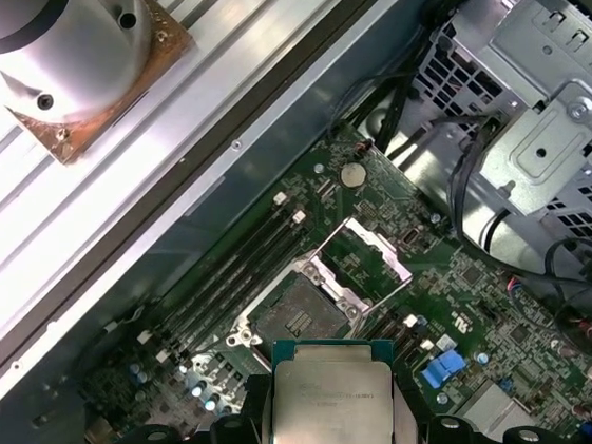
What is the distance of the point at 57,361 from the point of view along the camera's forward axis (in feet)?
0.828

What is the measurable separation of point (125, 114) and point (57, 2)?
0.348ft

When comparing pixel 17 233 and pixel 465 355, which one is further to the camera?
pixel 17 233

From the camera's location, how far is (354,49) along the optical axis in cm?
20.2

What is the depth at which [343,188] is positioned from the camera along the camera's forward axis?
1.101ft

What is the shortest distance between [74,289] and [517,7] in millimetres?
294

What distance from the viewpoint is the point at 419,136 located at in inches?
13.85

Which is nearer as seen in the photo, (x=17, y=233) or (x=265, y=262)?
(x=265, y=262)

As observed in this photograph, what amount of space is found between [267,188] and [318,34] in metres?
0.158

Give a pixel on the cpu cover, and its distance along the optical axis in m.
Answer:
(388, 255), 0.279 m

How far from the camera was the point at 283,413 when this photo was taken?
0.486 ft

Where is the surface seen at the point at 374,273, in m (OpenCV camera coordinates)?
(0.062, 0.041, 0.329)

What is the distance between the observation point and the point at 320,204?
0.335 metres

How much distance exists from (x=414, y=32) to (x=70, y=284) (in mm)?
290

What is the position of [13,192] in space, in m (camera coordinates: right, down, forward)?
(-0.242, -0.025, 0.363)

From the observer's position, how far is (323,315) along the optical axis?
32.5cm

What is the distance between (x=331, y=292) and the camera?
32.3cm

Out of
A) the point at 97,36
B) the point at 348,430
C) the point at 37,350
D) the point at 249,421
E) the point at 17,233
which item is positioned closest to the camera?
the point at 249,421
